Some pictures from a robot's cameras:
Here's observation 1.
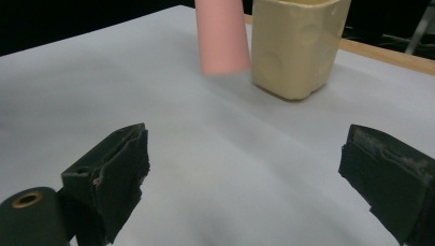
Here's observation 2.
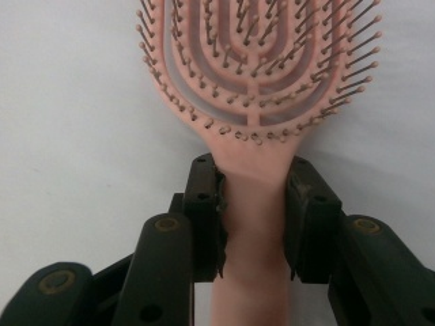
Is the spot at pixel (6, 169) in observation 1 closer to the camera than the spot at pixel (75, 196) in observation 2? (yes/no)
no
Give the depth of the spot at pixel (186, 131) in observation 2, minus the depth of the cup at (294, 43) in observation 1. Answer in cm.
-11.2 centimetres
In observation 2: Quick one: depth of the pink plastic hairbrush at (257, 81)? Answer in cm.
7.4 centimetres
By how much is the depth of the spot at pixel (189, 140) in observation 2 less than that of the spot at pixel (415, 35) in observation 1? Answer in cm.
118.0 centimetres
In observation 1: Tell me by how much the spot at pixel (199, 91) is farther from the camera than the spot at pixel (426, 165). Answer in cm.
24.7 centimetres
